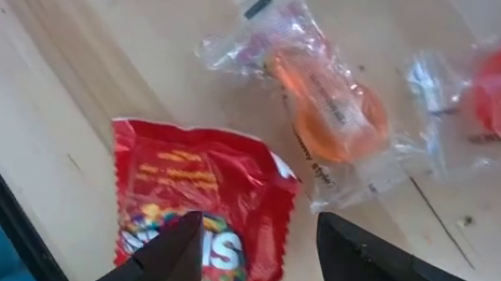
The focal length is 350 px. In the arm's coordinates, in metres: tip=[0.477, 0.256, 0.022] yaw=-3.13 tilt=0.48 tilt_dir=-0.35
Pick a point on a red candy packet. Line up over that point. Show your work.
Red candy packet: at (236, 201)
Going straight down, the gripper lands at: (271, 230)
Gap right in the picture ≈ -0.012 m
Gap up in the picture ≈ 0.008 m
Picture right, in the arm's axes = (cos(yaw), sin(yaw)) = (cos(-3.13), sin(-3.13)) = (-1.000, -0.012)
Picture up, in the arm's axes = (-sin(yaw), cos(yaw)) = (0.012, -1.000)
Move = gap right · picture right + gap up · picture up = -0.012 · (-1.000, -0.012) + 0.008 · (0.012, -1.000) = (0.012, -0.008) m
New position = tip + move = (0.477, 0.256) + (0.012, -0.008) = (0.489, 0.248) m
Length of the move = √(0.012² + (-0.008)²) = 0.014 m
Lined up to begin with (within 0.02 m)? 0.014 < 0.02, so yes
